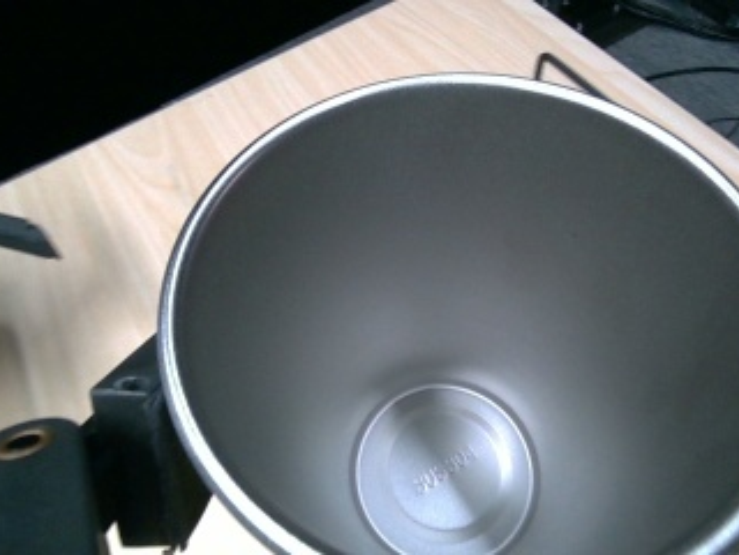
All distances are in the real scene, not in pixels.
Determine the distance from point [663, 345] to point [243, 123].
38.7cm.
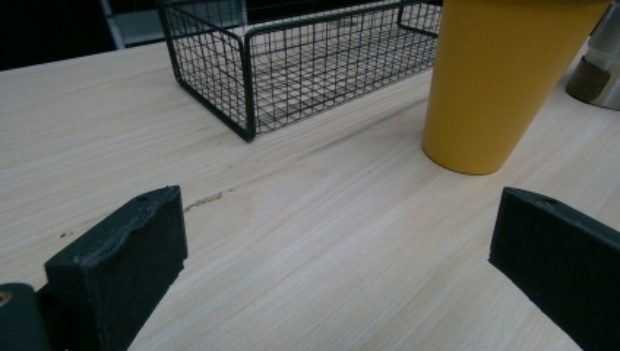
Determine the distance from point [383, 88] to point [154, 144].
22.2cm.
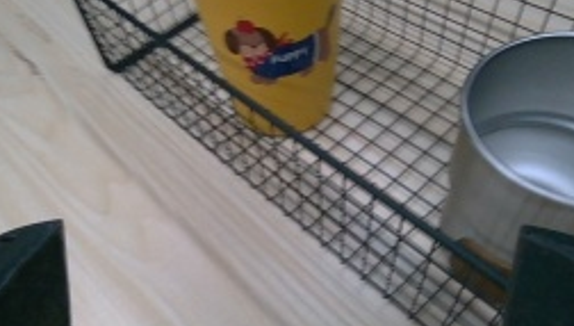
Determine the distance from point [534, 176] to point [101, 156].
23.0cm.
